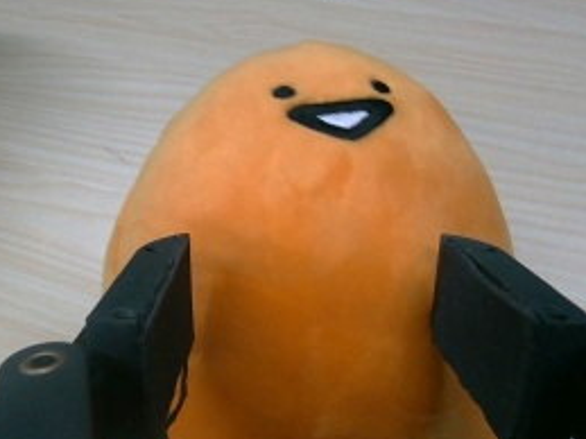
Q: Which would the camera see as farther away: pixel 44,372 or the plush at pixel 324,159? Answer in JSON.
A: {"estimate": "plush at pixel 324,159"}
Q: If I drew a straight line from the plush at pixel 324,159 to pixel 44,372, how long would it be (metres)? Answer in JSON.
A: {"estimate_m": 0.071}
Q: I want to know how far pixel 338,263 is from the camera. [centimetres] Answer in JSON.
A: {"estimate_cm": 9.8}
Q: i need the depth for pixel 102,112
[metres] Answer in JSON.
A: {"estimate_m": 0.305}
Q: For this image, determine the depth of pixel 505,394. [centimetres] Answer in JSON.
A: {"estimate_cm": 7.6}
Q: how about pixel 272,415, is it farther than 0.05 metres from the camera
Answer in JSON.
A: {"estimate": true}
